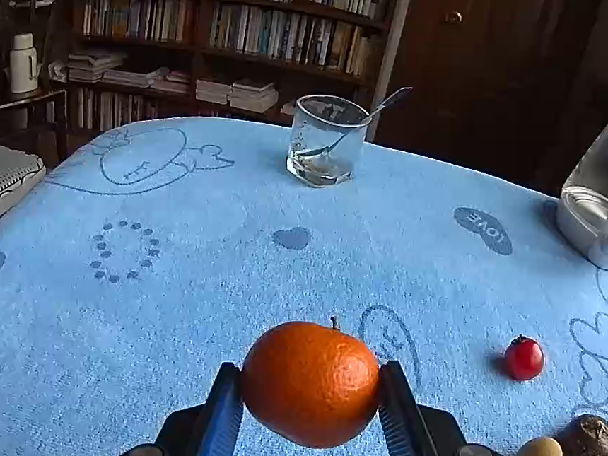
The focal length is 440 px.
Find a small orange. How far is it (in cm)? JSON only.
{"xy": [308, 381], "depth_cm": 10.3}
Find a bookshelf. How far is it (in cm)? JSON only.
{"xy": [300, 20], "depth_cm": 165.4}
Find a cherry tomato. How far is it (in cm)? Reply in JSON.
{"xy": [524, 358], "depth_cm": 26.3}
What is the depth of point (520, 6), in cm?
150.1
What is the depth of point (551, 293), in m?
0.36
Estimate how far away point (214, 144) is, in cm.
45.0
